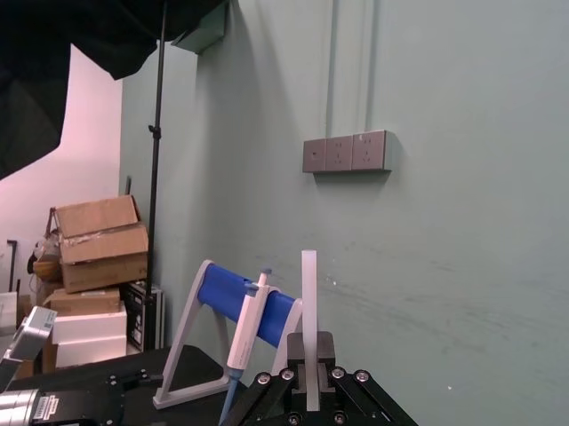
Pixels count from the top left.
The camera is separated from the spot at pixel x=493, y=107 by 0.627 meters.
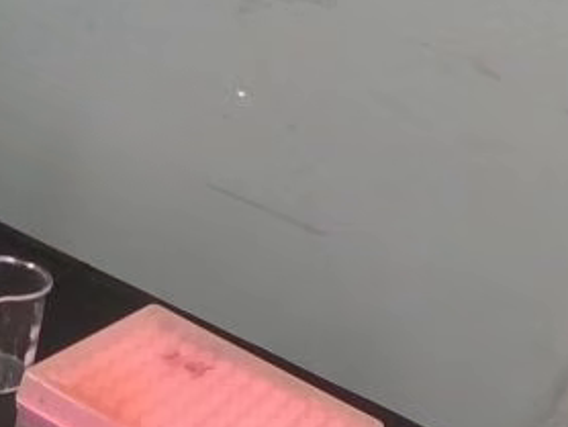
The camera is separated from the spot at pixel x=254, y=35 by 0.686 meters.
